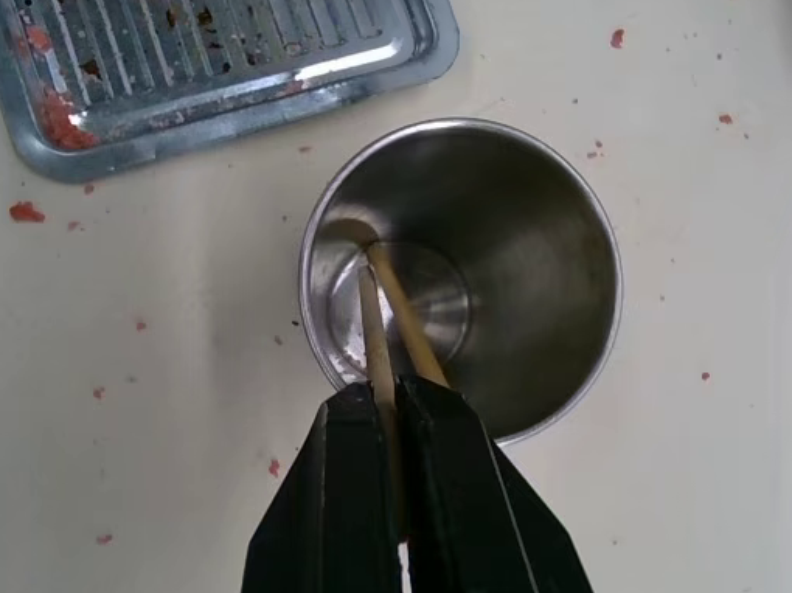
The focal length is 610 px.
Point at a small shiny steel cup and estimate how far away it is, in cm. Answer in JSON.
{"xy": [544, 235], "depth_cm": 15.9}
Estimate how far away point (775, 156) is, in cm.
25.3
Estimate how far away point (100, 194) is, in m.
0.192
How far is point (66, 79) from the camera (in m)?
0.188
